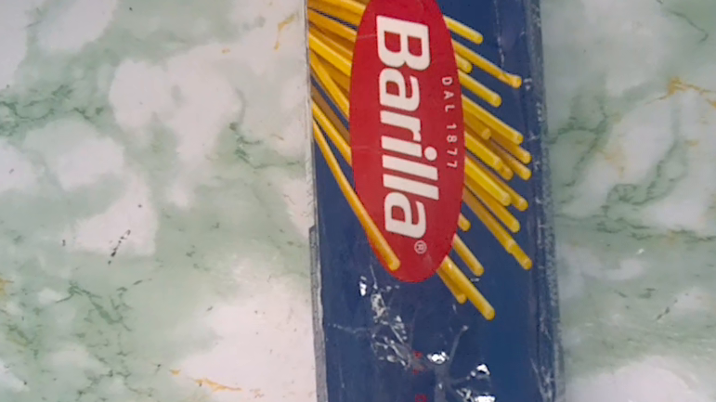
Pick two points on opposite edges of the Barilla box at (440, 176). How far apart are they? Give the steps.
Actual span ≈ 6.6 cm
Opposite edges: (313, 184), (542, 170)
Apparent span = √((542 − 313)² + (184 − 170)²) = 229 px
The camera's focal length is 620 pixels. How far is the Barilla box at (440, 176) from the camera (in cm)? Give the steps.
Distance from the camera = focal length × actual span / apparent span = 620 × 6.6 / 229 = 17.9 cm
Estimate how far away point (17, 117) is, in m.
0.26
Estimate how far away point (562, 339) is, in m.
0.20
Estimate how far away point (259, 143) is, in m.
0.23
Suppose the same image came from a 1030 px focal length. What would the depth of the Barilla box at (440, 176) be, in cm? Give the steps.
Distance from the camera = focal length × actual span / apparent span = 1030 × 6.6 / 229 = 29.7 cm
